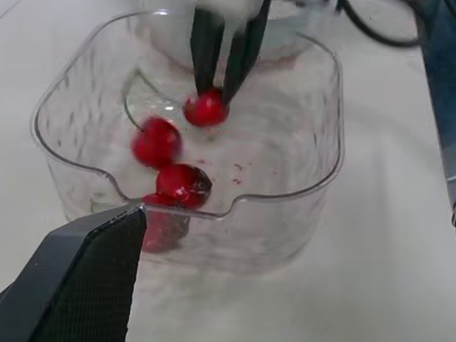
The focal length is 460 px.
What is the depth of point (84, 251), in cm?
7.0
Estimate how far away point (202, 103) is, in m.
0.281
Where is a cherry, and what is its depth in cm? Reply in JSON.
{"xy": [156, 144], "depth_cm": 28.7}
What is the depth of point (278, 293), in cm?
24.4
